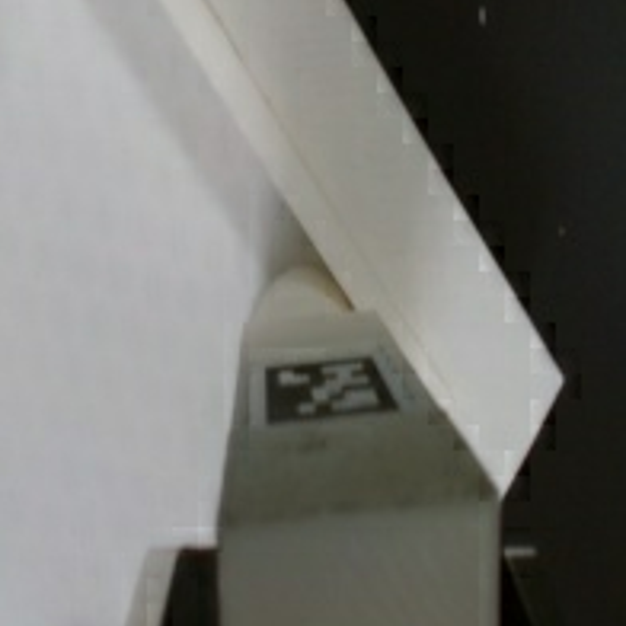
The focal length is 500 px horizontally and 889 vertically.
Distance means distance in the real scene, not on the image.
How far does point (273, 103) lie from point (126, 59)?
1.84 inches

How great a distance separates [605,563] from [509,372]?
0.074 m

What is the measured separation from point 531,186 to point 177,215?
0.337 ft

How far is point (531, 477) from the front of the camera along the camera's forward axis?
6.41 inches

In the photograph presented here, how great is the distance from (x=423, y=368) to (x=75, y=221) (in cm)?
9.6

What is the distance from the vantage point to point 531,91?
0.480ft

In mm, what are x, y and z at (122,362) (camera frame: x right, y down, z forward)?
(-55, 8, 145)

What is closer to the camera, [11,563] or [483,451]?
[483,451]

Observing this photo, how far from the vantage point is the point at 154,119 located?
0.137 m

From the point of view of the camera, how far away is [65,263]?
14.0 centimetres

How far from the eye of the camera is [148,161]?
0.452 feet

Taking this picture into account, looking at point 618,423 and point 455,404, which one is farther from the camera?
point 618,423

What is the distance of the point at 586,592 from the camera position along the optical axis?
0.170 metres

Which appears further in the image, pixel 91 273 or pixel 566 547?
pixel 566 547

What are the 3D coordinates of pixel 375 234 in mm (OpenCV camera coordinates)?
(15, -10, 120)

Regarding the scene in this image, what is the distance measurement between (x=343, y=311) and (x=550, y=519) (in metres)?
0.089

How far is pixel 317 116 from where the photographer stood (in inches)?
4.52

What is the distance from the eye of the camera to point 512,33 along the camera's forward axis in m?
0.144

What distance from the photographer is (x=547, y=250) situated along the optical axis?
0.153 meters

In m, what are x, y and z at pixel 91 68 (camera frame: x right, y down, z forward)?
(-0.059, -0.036, 0.134)
